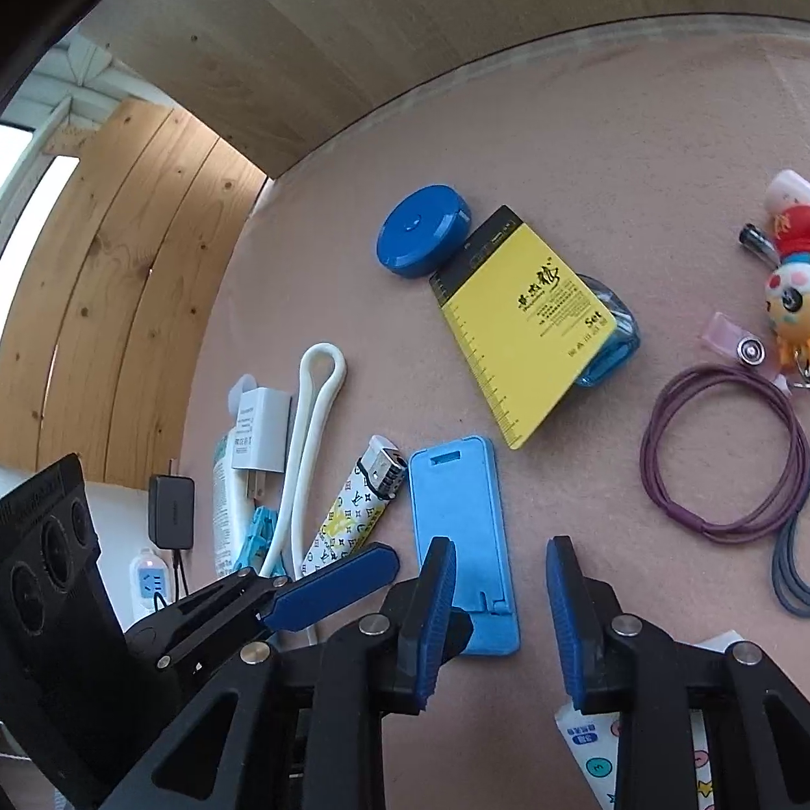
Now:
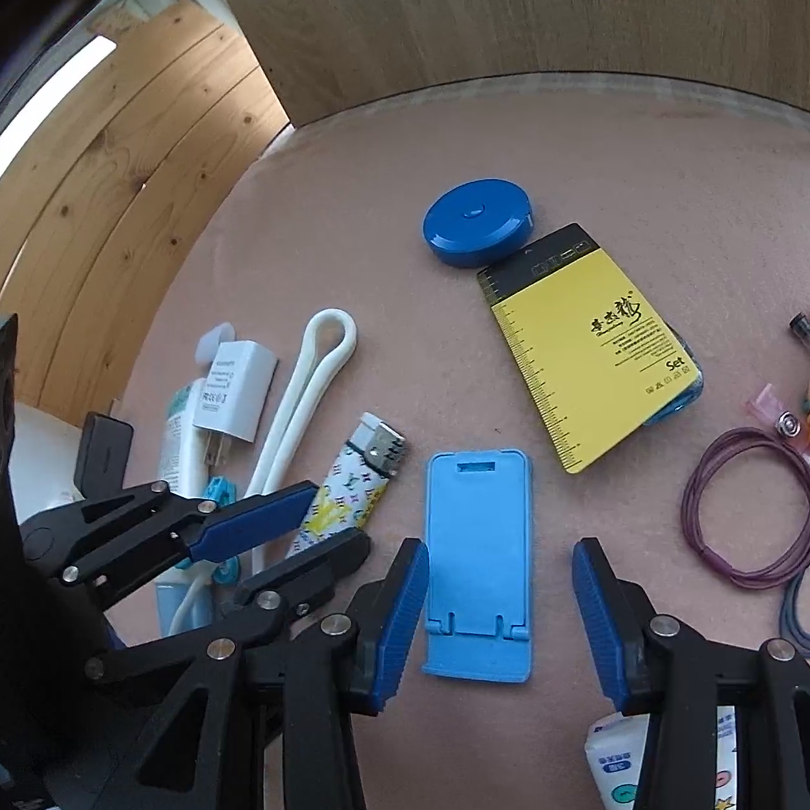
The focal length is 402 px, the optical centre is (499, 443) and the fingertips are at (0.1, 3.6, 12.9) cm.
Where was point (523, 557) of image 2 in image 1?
[496, 537]
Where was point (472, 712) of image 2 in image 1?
[466, 685]
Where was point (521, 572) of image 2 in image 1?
[496, 551]
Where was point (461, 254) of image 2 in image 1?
[410, 266]
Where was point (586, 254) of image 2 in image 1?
[512, 233]
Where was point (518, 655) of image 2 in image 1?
[503, 628]
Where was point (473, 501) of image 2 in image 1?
[447, 490]
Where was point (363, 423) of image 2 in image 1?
[370, 448]
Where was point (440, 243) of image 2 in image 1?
[391, 262]
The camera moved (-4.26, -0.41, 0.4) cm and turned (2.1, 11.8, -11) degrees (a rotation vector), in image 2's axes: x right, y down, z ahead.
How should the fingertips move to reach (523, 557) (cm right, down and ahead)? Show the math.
In image 1: (496, 537)
Lens distortion: small
With the camera's turn undone = (496, 537) rotated by (-2.1, -11.8, 11) degrees = (392, 545)
Parallax in x = 392 - 523 = -131 px
Pixels from centre = 392 - 499 = -107 px
Depth = (focal length × move right - pixels from centre × move ahead) / parallax = (402 × (-4.26) - (-107) × 0.4) / (-131) = (-1712.52 - (-42.8)) / (-131) = -1669.72 / (-131) = 12.7 cm
Right of the camera = (x - centre x) × depth / focal length = (523 - 499) × 12.7 / 402 = 0.8 cm
Down from the camera = (y - centre y) × depth / focal length = (557 - 443) × 12.7 / 402 = 3.6 cm
Offset = (right, down, depth) - fingertips = (0.8, 3.6, 12.7) - (0.1, 3.6, 12.9) = (0.7, 0.0, -0.2) cm
Between the fingers? yes
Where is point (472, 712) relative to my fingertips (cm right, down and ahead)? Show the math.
In image 1: (466, 685)
Lens distortion: large, but it has little effect on this depth
With the camera's turn undone = (466, 685) rotated by (-2.1, -11.8, 11) degrees = (327, 699)
Parallax in x = 327 - 472 = -145 px
Pixels from centre = 327 - 499 = -172 px
Depth = (focal length × move right - pixels from centre × move ahead) / parallax = (402 × (-4.26) - (-172) × 0.4) / (-145) = (-1712.52 - (-68.8)) / (-145) = -1643.72 / (-145) = 11.3 cm
Right of the camera ≈ -0.9 cm
Down from the camera ≈ 9.1 cm
Offset = (right, down, depth) - fingertips = (-0.9, 9.1, 11.3) - (0.1, 3.6, 12.9) = (-1.0, 5.5, -1.6) cm
Between the fingers? no
